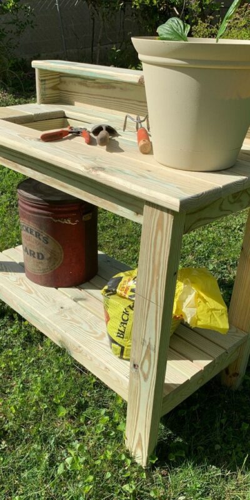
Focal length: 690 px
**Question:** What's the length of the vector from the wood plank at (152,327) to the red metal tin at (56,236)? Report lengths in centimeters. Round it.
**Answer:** approximately 75 cm

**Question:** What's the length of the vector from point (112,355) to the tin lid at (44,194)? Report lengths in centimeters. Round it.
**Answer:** approximately 66 cm

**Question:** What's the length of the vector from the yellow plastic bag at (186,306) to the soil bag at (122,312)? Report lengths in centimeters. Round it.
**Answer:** approximately 21 cm

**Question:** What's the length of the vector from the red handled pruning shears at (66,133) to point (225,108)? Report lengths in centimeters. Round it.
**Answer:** approximately 62 cm

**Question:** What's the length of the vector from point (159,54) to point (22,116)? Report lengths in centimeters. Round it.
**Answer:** approximately 87 cm

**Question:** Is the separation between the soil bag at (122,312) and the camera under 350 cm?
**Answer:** yep

